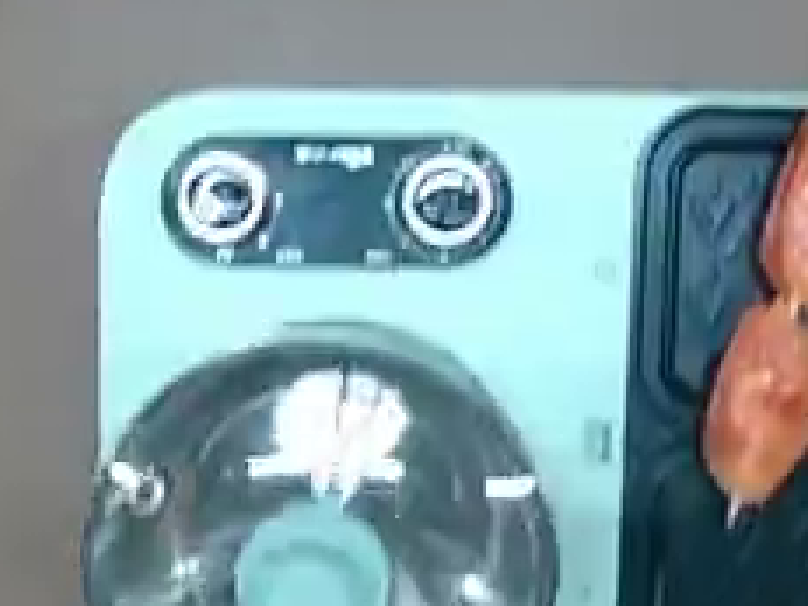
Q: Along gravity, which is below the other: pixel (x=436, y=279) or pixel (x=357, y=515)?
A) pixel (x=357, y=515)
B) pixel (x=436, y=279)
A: B) pixel (x=436, y=279)
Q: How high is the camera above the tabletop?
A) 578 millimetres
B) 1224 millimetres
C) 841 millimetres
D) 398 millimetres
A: A) 578 millimetres
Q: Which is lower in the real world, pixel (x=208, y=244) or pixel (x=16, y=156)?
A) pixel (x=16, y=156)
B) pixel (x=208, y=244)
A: A) pixel (x=16, y=156)
